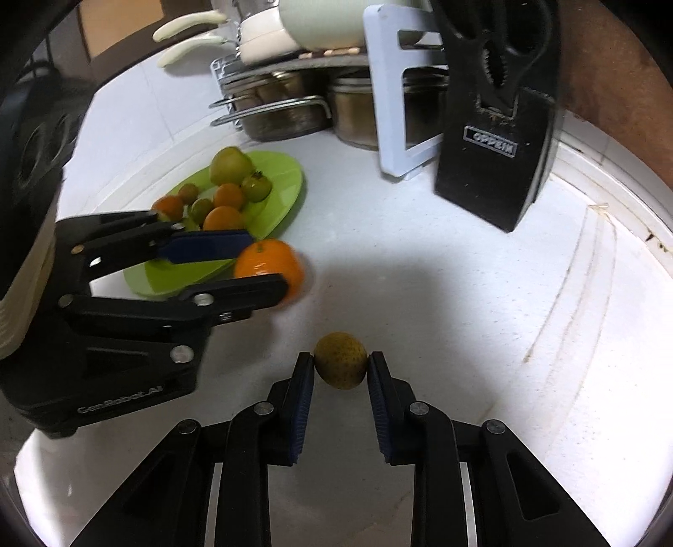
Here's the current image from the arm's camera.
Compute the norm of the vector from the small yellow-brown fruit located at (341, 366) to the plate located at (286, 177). They're about 20.0 centimeters apart.
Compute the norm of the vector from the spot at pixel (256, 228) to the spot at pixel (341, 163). They're about 13.7 centimeters apart.
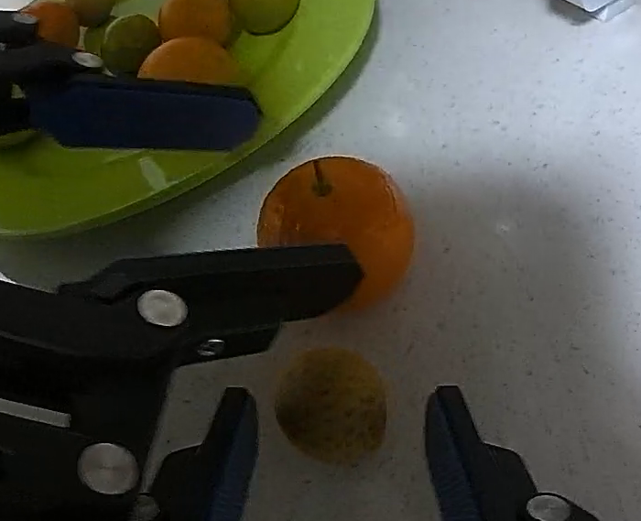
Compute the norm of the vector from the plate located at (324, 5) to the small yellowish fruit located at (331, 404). They're about 16.6 centimeters apart.
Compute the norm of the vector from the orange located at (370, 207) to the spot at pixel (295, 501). They're about 7.4 centimeters apart.
